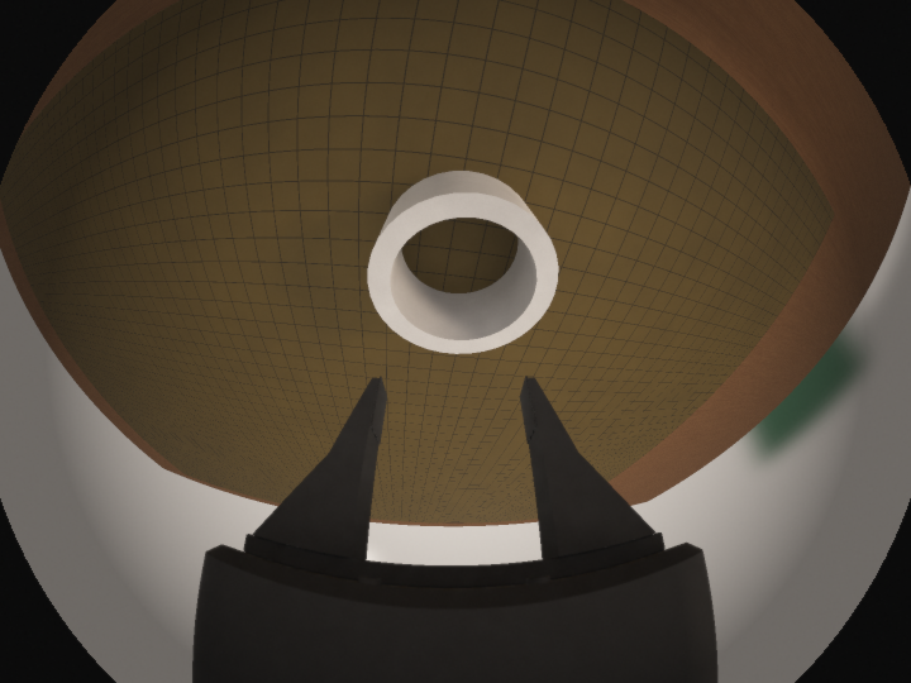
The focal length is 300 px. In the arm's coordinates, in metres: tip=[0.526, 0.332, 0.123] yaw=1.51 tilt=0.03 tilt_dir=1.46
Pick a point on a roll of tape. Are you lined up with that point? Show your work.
Roll of tape: at (471, 310)
Where the gripper would land: (448, 245)
Error right in the image ≈ 0.014 m
Error up in the image ≈ -0.037 m
Image right, in the arm's axes = (cos(yaw), sin(yaw)) = (cos(1.51), sin(1.51)) = (0.061, 0.998)
Image up, in the arm's axes = (-sin(yaw), cos(yaw)) = (-0.998, 0.061)
Move = error right × image right + error up × image up = 0.014 × (0.061, 0.998) + (-0.037) × (-0.998, 0.061) = (0.038, 0.012) m
Goal = tip + move = (0.526, 0.332) + (0.038, 0.012) = (0.564, 0.344) m
Length of the move = √(0.038² + 0.012²) = 0.040 m
Lined up (within 0.02 m)? 0.040 ≥ 0.02, so no
